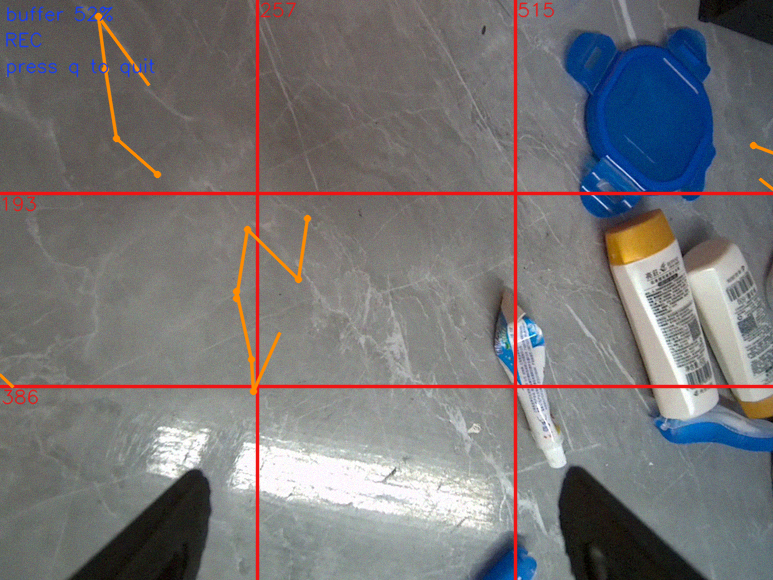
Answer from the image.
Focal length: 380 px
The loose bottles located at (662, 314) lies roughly 210 millimeters from the fingertips.
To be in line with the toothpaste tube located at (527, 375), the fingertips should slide 78 millimeters right.
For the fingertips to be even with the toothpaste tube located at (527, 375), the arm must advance 104 millimeters.
